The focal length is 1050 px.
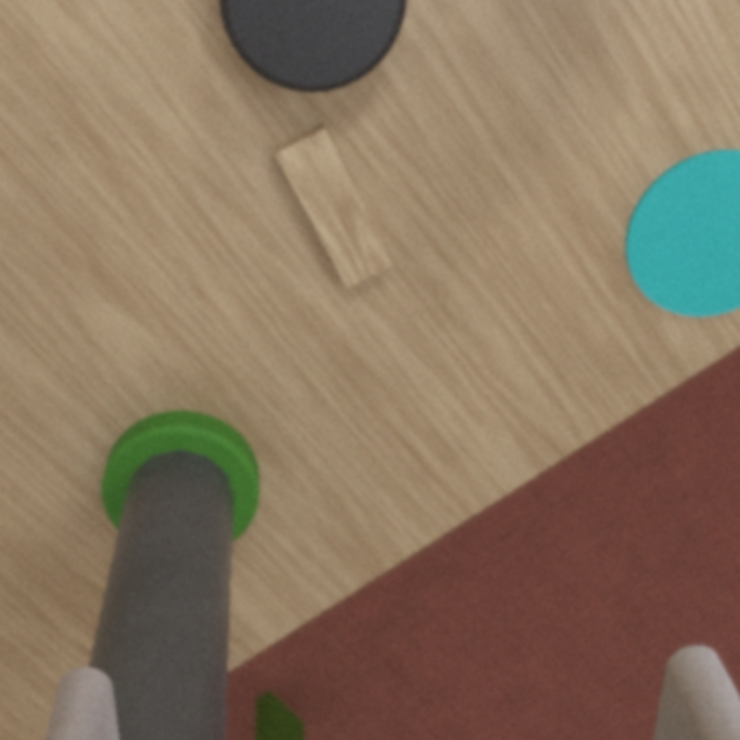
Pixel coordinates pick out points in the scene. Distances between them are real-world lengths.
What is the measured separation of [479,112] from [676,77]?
0.10 metres

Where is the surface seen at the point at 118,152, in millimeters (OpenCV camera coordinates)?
(-127, -110, 523)

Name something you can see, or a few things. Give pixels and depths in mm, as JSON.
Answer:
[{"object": "coaster", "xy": [713, 232], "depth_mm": 567}, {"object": "block", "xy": [334, 205], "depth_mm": 531}]

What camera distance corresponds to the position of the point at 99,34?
1.627ft

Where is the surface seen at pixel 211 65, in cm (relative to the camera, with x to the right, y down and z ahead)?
(-7.8, -14.9, 50.8)

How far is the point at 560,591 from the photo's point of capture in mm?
1852

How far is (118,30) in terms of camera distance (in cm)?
49.6

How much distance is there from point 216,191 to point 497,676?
5.129ft

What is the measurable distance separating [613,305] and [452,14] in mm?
183

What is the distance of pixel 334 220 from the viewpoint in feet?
1.75

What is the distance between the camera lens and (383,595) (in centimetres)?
182.5

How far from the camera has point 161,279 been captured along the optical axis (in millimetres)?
556

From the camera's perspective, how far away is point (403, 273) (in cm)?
56.6

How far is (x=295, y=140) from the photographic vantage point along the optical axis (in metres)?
0.52
